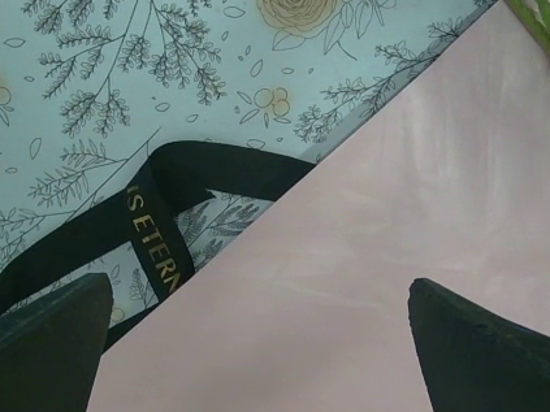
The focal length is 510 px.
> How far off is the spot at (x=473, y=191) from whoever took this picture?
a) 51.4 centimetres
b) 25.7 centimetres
b
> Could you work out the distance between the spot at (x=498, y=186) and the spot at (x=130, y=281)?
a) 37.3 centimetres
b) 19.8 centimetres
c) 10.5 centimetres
b
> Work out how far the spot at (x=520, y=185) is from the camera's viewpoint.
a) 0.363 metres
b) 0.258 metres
b
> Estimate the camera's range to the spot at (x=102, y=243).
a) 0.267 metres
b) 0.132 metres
a
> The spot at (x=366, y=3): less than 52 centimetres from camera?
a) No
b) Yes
b
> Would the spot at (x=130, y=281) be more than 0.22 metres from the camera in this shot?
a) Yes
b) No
a
